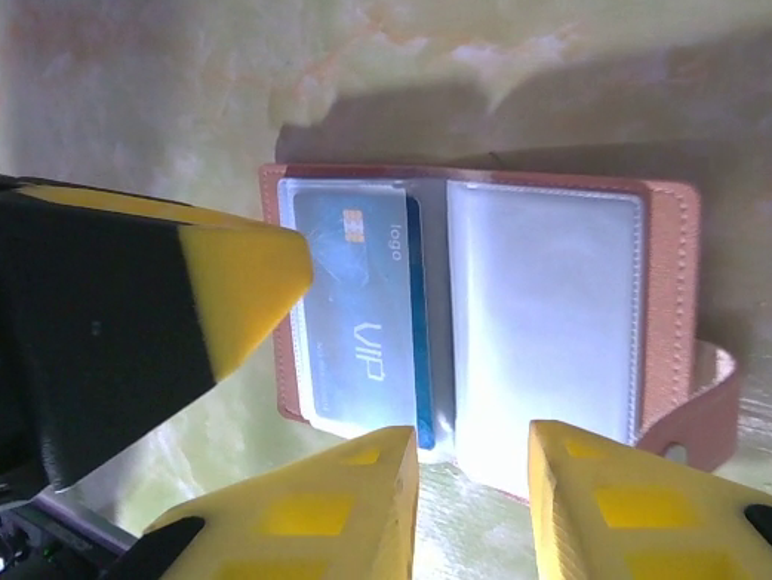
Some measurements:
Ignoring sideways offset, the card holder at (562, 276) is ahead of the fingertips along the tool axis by 6.8 centimetres.
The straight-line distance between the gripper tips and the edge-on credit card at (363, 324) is 11.0 centimetres.
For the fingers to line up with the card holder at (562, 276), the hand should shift 2.6 centimetres right.
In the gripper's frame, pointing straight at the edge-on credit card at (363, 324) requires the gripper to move down.
